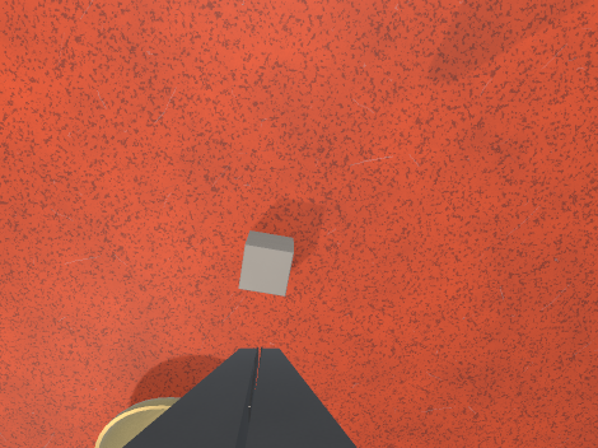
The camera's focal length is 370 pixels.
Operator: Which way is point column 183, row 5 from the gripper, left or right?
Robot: left
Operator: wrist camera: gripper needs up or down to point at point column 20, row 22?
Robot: up
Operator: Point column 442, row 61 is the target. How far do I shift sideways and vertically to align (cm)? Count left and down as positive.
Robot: (-10.3, -12.0)
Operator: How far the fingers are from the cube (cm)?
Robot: 9.7
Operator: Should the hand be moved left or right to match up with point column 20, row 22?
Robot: left
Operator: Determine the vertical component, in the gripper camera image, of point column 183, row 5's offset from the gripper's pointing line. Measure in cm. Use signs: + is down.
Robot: -14.9
